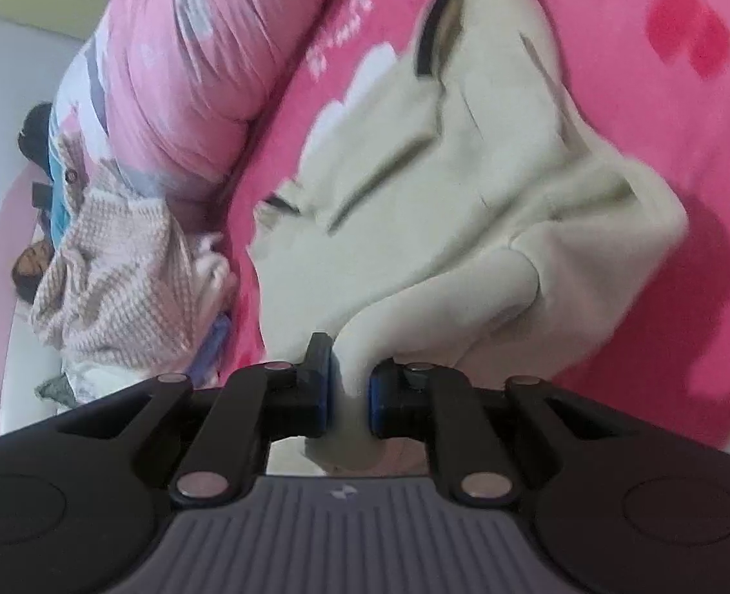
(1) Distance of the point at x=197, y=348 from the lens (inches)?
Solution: I'd estimate 26.1 in.
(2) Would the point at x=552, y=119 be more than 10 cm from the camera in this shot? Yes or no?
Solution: Yes.
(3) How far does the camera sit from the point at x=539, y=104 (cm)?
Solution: The depth is 24.7 cm.
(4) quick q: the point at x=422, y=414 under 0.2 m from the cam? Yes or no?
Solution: Yes.
